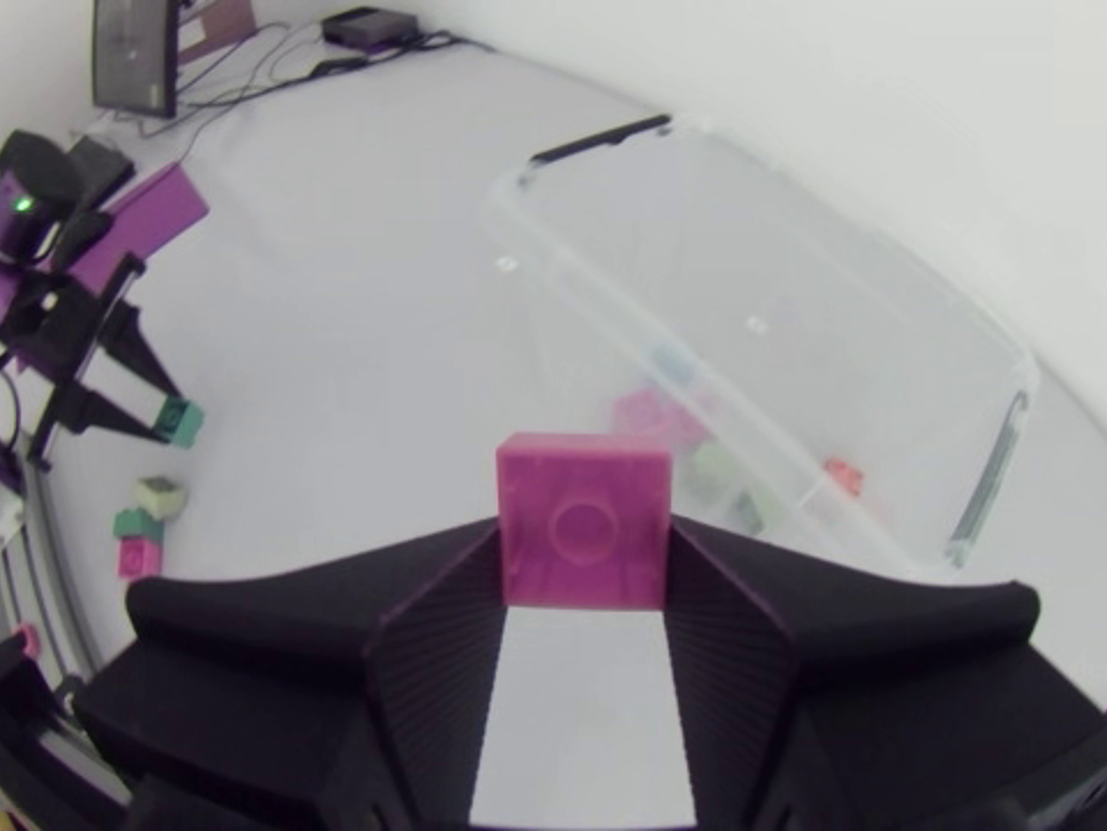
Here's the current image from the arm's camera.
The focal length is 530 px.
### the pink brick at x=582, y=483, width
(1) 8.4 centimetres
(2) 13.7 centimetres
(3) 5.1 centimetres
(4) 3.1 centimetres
4

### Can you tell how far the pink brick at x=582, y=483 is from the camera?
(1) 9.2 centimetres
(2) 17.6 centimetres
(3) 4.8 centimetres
1

